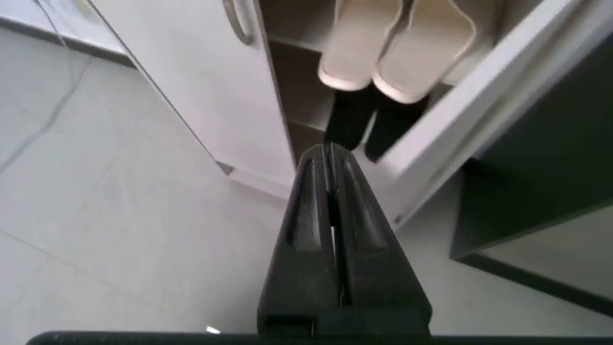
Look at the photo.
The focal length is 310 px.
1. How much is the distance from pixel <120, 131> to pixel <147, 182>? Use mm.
Pixel <147, 182> lies at a distance from pixel <120, 131> of about 255 mm.
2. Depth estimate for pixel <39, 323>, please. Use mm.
Along the camera's viewing axis, pixel <39, 323> is 1001 mm out.
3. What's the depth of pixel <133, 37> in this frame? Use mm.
In this image, the depth of pixel <133, 37> is roughly 508 mm.
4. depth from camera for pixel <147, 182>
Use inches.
The distance from the camera to pixel <147, 182> is 45 in.
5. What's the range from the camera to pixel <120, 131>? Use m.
In camera coordinates, pixel <120, 131> has a depth of 1.21 m.
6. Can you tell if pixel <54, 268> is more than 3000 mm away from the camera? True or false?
False
